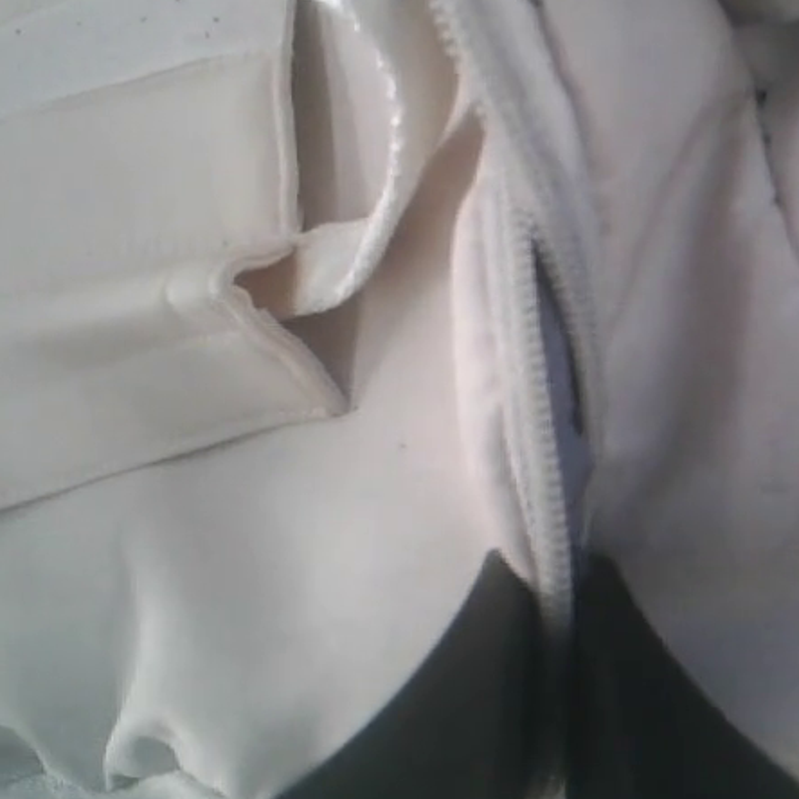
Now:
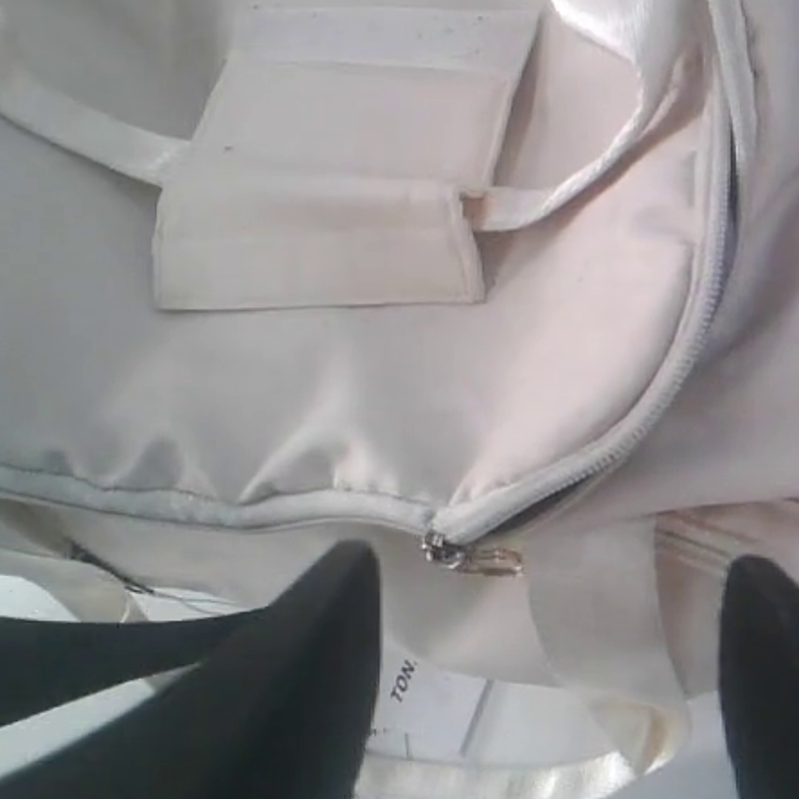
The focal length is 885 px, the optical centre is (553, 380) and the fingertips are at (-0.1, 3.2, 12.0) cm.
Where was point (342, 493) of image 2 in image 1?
[188, 785]
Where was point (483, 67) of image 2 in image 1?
[236, 42]
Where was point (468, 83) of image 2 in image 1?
[224, 73]
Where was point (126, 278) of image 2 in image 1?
out of view
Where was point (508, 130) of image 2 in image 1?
[299, 130]
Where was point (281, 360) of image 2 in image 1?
[100, 566]
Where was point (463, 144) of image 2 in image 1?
[242, 173]
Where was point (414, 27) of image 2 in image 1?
[135, 8]
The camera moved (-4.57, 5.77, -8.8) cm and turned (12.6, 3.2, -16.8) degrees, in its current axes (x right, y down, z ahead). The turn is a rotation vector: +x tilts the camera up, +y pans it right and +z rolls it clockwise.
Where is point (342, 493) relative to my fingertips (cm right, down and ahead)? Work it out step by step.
In image 1: (188, 785)
Lens distortion: small
Without the rotation = (188, 785) rotated by (-12.6, -3.2, 16.8) degrees = (-71, 906)
Shift in x = -71 - 342 = -413 px
Pixels from centre = -71 - 553 = -624 px
Depth = (focal length * move right - pixels from centre * move ahead) / shift = (885 * (-4.57) - (-624) * (-8.8)) / (-413) = (-4044.45 - 5491.2) / (-413) = -9535.65 / (-413) = 23.1 cm
Right of the camera = (x - centre x) * depth / focal length = (342 - 553) * 23.1 / 885 = -5.5 cm
Down from the camera = (y - centre y) * depth / focal length = (493 - 380) * 23.1 / 885 = 2.9 cm
From the fingertips = (right, down, depth) - fingertips = (-5.5, 2.9, 23.1) - (-0.1, 3.2, 12.0) = (-5.4, -0.3, 11.1) cm
Between the fingers? no
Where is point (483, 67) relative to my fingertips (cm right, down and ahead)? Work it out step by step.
In image 1: (236, 42)
Lens distortion: small
Without the rotation = (236, 42) rotated by (-12.6, -3.2, 16.8) degrees = (282, 166)
Shift in x = 282 - 483 = -201 px
Pixels from centre = 282 - 553 = -271 px
Depth = (focal length * move right - pixels from centre * move ahead) / shift = (885 * (-4.57) - (-271) * (-8.8)) / (-201) = (-4044.45 - 2384.8) / (-201) = -6429.25 / (-201) = 32.0 cm
Right of the camera = (x - centre x) * depth / focal length = (483 - 553) * 32.0 / 885 = -2.5 cm
Down from the camera = (y - centre y) * depth / focal length = (67 - 380) * 32.0 / 885 = -11.3 cm
From the fingertips = (right, down, depth) - fingertips = (-2.5, -11.3, 32.0) - (-0.1, 3.2, 12.0) = (-2.4, -14.5, 20.0) cm
Between the fingers? no
